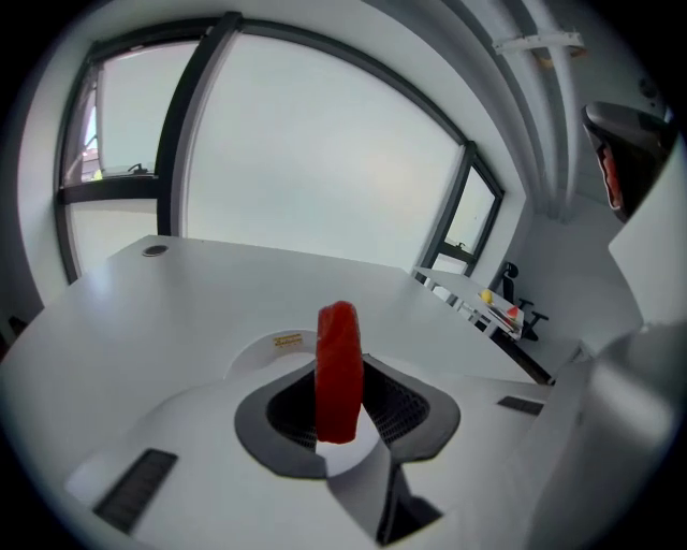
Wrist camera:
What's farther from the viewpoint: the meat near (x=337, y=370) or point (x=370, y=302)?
Point (x=370, y=302), I'd say.

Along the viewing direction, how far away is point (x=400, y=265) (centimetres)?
125.9 cm, roughly.

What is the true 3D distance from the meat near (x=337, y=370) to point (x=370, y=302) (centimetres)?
Close to 30.0 cm.

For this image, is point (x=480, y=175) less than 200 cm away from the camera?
yes

